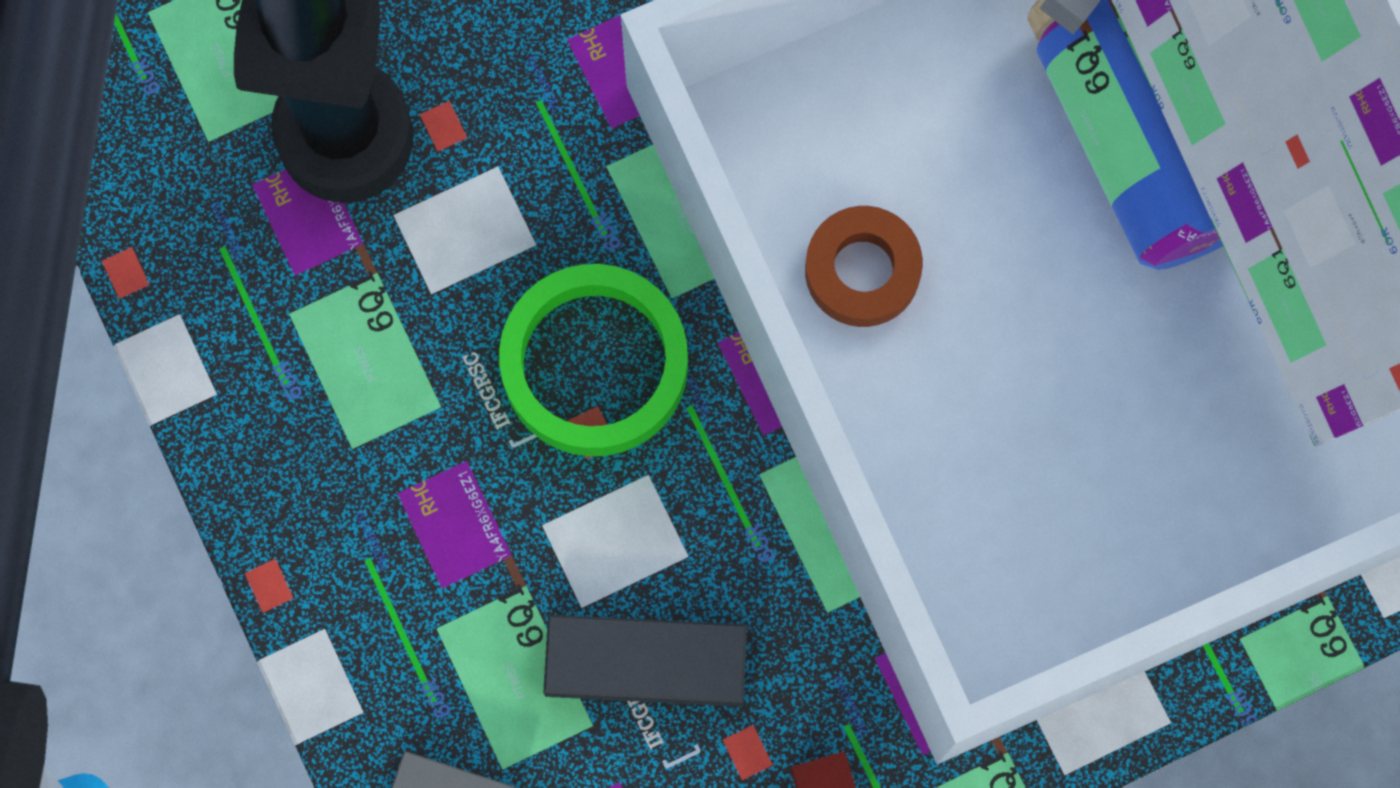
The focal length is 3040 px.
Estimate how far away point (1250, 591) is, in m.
1.469
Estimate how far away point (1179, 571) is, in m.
1.589
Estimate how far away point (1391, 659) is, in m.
2.246
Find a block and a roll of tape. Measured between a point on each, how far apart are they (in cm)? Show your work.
Block: at (645, 660), depth ≈ 156.0 cm
Roll of tape: at (873, 232), depth ≈ 160.7 cm
Offset in the image plane ≈ 25.2 cm
Depth offset = 160.7 - 156.0 = 4.7 cm
Straight-line distance = √(offset in the image plane² + depth offset²) = √(25.2² + 4.7²) = 25.6 cm
